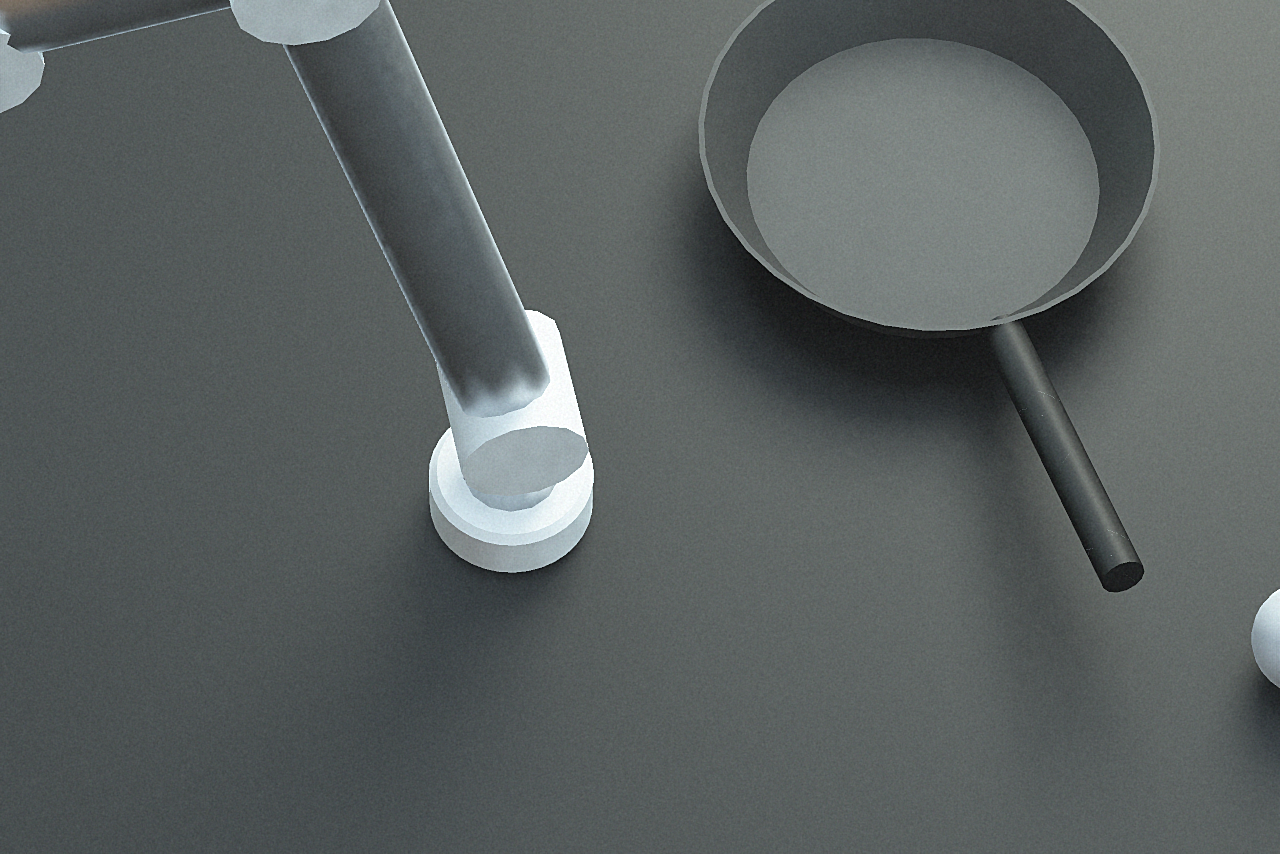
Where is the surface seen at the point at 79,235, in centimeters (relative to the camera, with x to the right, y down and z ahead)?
(-29.2, -10.0, 232.4)

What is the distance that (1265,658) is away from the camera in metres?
2.172

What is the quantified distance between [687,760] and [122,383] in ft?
1.171

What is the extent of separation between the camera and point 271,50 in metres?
2.389

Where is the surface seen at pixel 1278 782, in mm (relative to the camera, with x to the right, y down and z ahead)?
(311, 173, 2175)

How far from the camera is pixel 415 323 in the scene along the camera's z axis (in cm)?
230.1

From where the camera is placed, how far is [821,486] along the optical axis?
2256mm

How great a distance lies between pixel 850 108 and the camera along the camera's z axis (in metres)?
2.373

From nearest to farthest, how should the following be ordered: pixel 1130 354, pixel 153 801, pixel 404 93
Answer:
pixel 404 93
pixel 153 801
pixel 1130 354

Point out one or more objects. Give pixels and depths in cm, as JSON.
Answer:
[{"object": "pan", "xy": [941, 183], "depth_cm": 235.0}]

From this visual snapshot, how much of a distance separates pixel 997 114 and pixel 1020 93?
0.75 inches

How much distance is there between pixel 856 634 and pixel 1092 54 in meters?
0.359

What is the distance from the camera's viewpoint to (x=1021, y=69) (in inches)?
94.07

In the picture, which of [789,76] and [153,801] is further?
[789,76]

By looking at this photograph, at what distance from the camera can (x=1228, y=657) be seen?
87.03 inches

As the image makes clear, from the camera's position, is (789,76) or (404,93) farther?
(789,76)

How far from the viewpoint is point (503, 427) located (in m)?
2.120

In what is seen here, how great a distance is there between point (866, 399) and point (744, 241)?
0.102m
